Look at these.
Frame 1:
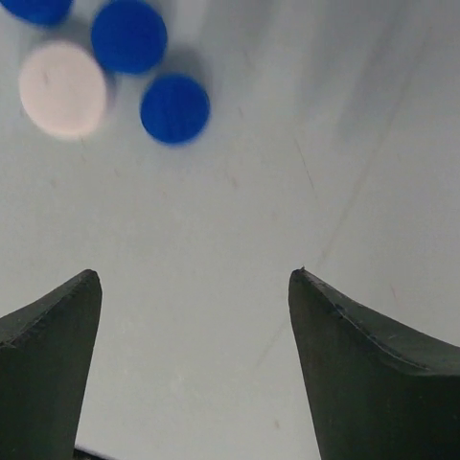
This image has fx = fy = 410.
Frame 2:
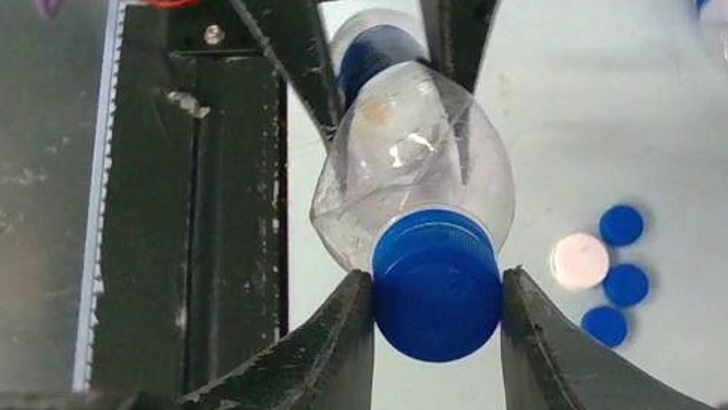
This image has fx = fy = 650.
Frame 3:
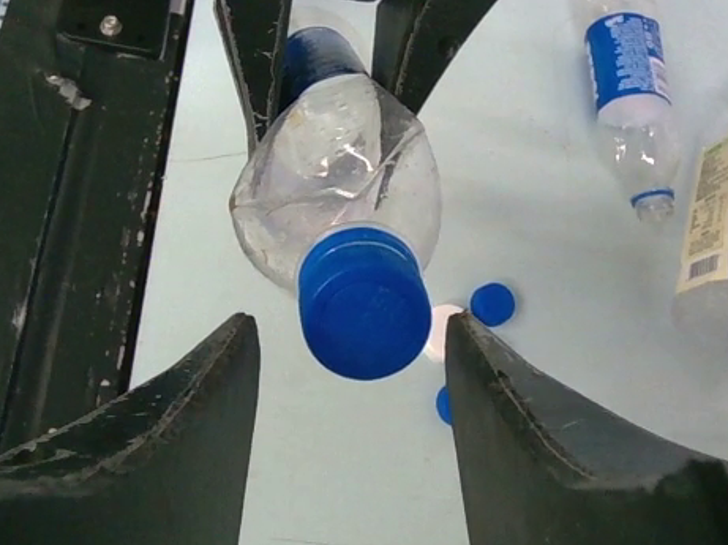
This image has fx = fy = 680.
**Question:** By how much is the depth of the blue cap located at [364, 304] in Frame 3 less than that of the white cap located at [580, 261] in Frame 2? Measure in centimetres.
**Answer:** 30.3

